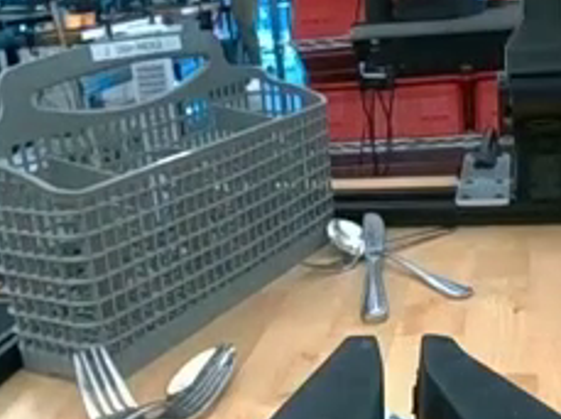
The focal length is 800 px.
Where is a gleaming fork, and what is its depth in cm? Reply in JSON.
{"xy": [104, 393], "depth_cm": 48.5}
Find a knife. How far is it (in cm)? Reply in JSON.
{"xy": [376, 307], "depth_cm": 59.4}
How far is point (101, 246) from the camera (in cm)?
49.1
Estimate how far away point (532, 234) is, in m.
0.723
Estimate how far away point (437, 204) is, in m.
0.785
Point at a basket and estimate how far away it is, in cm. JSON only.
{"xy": [153, 197], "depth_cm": 51.4}
